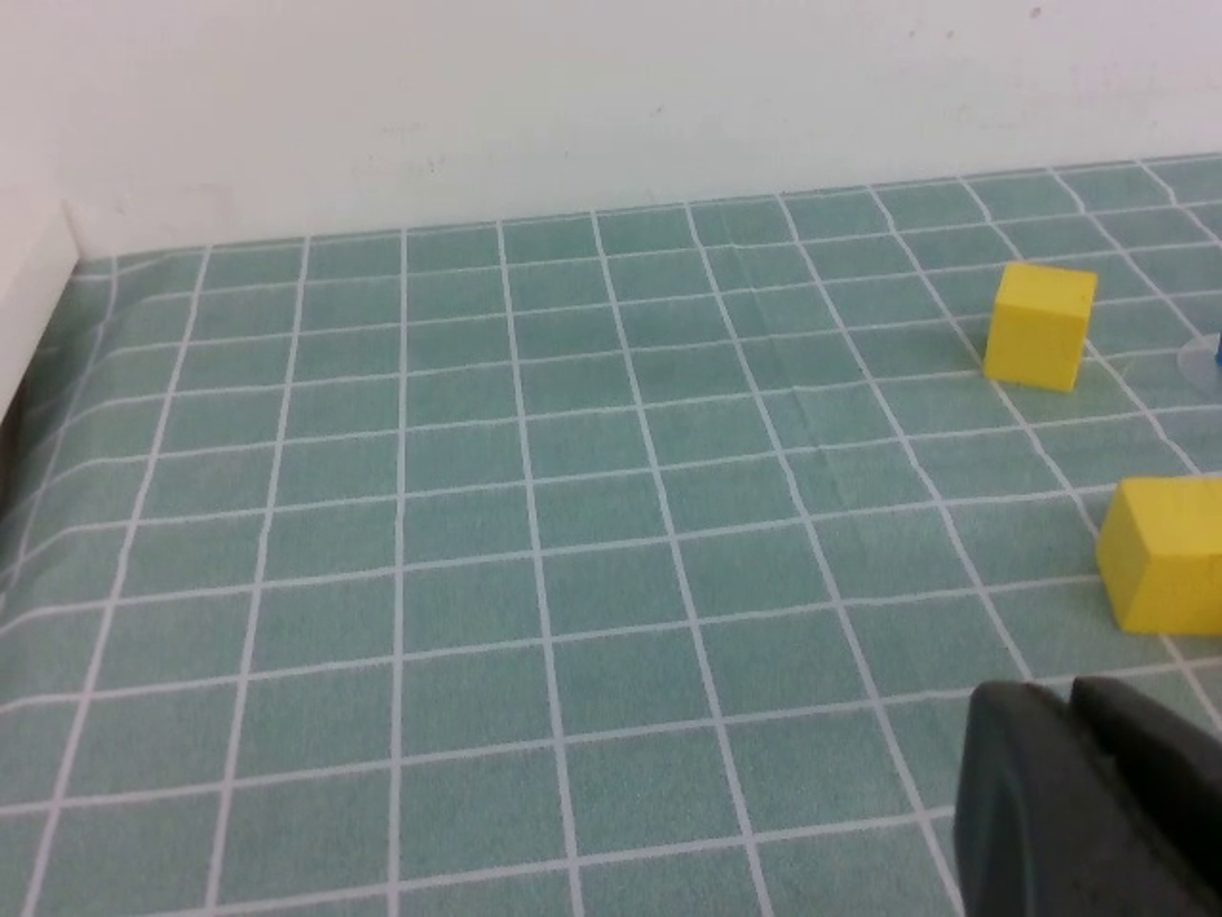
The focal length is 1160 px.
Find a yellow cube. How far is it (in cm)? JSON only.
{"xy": [1041, 314], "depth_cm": 47.0}
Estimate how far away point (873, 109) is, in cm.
62.9
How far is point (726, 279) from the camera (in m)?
0.576
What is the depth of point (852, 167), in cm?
64.8
